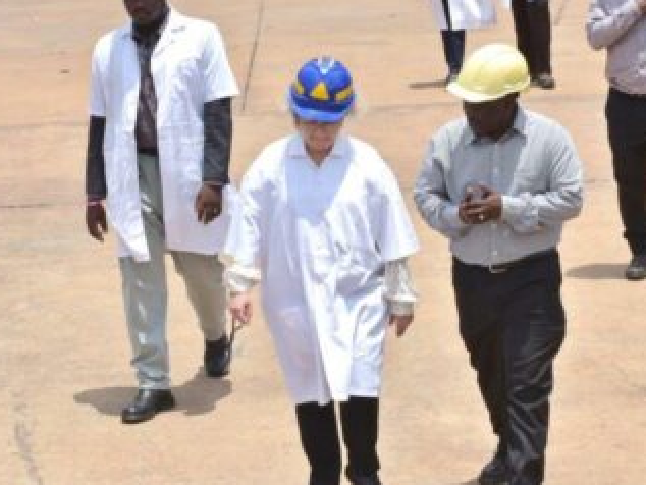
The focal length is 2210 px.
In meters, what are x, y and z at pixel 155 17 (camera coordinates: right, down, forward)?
(-0.61, -0.82, 8.06)

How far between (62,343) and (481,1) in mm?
5906

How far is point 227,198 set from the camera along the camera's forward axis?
8.13 m

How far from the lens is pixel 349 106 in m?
6.75

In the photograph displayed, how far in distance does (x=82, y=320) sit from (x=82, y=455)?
1.83 m

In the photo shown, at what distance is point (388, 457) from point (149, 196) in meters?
1.40

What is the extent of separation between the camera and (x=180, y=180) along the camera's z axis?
806 centimetres

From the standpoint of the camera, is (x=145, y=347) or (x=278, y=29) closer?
(x=145, y=347)

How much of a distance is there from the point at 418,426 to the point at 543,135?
1539 millimetres

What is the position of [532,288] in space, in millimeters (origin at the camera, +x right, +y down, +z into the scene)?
(629, 137, 6657)

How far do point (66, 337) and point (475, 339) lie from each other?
2.89 m

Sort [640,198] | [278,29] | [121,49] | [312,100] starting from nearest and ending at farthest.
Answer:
1. [312,100]
2. [121,49]
3. [640,198]
4. [278,29]

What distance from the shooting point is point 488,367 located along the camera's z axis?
6846 millimetres

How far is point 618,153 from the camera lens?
31.5ft

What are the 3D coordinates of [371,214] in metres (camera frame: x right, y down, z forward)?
(0.15, -0.08, 6.77)

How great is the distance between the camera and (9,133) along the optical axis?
554 inches

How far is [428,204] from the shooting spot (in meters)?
6.69

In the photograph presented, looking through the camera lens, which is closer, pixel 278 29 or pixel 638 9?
pixel 638 9

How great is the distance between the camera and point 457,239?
6.70 m

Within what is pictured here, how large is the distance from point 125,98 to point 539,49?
6.61 meters

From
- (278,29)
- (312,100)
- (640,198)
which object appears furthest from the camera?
(278,29)

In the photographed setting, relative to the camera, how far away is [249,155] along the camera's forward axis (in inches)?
510
